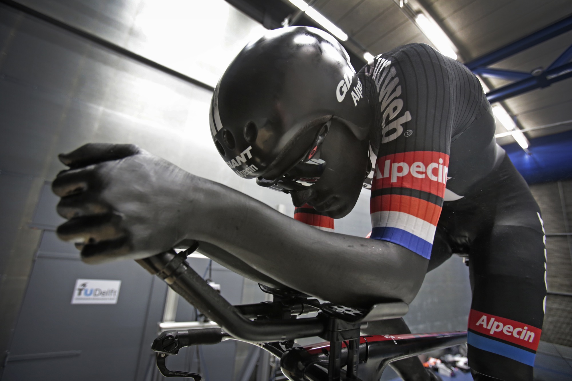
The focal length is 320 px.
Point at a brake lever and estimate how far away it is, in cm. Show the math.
Location: (171, 373)
Edges: (155, 361), (199, 380)
Apparent span = √((199 - 155)² + (380 - 361)²) = 48 px
Real span ≈ 7.4 cm
Distance from the camera = focal length · real span / apparent span = 320 · 7.4 / 48 = 49.3 cm
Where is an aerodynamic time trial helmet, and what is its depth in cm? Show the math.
Location: (284, 104)
Edges: (231, 167), (338, 42)
Apparent span = √((338 - 231)² + (167 - 42)²) = 165 px
Real span ≈ 26.1 cm
Distance from the camera = focal length · real span / apparent span = 320 · 26.1 / 165 = 50.6 cm
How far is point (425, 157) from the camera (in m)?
0.463
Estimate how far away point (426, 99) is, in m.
0.502
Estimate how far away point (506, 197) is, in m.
0.731
